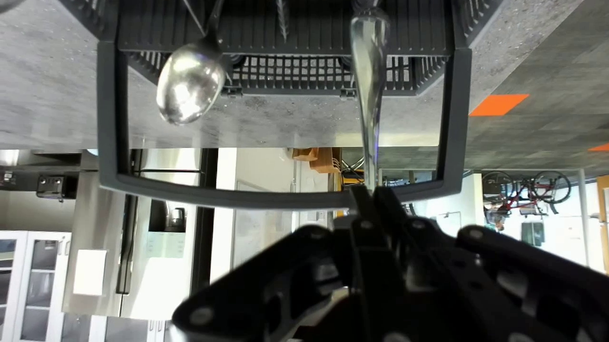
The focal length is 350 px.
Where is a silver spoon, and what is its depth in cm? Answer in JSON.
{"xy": [190, 82], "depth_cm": 21.4}
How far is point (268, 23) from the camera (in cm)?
22.2
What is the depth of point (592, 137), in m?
4.444
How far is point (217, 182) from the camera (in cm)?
257.8
